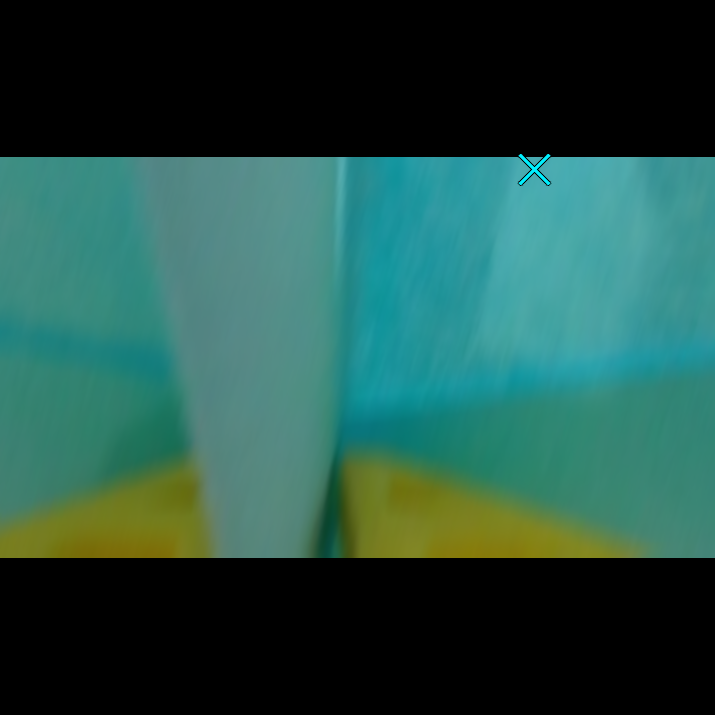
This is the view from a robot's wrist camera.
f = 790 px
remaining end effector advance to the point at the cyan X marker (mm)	12
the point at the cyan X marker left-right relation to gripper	right
